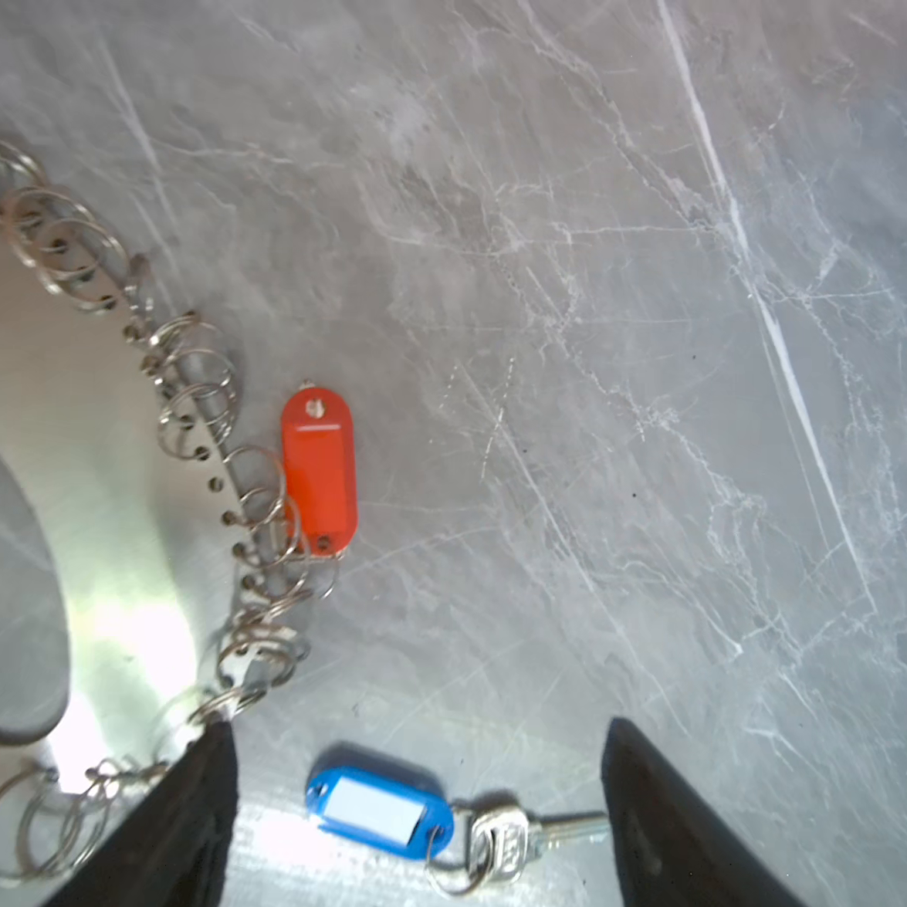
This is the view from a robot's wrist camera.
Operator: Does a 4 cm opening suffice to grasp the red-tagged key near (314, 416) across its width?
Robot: Yes.
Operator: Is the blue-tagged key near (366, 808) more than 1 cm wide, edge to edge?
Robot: Yes.
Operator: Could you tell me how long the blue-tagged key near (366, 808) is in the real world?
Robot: Roughly 5 cm.
